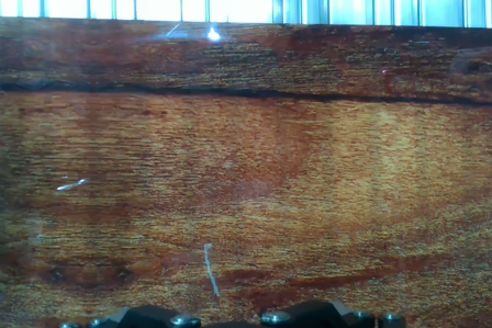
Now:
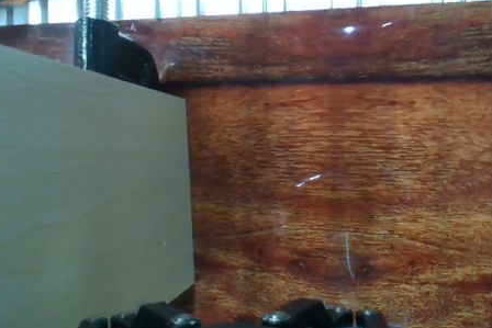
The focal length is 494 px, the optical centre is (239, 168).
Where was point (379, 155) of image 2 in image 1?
[135, 162]
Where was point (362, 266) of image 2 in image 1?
[119, 270]
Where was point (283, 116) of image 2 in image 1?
[39, 123]
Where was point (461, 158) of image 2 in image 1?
[207, 165]
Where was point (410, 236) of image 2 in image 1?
[163, 239]
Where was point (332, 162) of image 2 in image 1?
[89, 169]
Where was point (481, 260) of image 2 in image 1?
[225, 258]
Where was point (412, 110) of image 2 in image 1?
[164, 119]
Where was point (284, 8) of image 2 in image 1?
[41, 13]
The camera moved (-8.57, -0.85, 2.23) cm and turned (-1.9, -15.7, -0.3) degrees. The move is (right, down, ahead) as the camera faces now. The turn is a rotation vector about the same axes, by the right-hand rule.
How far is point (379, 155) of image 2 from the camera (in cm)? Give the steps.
Same point in image 1: (135, 162)
Lens distortion: small
Corrected for the turn = (135, 162) rotated by (1.9, 15.7, 0.3) degrees = (272, 146)
Parallax in x = 272 - 379 = -107 px
Pixels from centre = 272 - 239 = 33 px
Depth = (focal length × move right - pixels from centre × move ahead) / parallax = (494 × (-8.57) - 33 × 2.23) / (-107) = (-4233.58 - 73.59) / (-107) = -4307.17 / (-107) = 40.3 cm
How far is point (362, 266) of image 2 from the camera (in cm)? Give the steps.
Same point in image 1: (119, 270)
Lens distortion: small
Corrected for the turn = (119, 270) rotated by (1.9, 15.7, 0.3) degrees = (256, 250)
Parallax in x = 256 - 362 = -106 px
Pixels from centre = 256 - 239 = 17 px
Depth = (focal length × move right - pixels from centre × move ahead) / parallax = (494 × (-8.57) - 17 × 2.23) / (-106) = (-4233.58 - 37.91) / (-106) = -4271.49 / (-106) = 40.3 cm
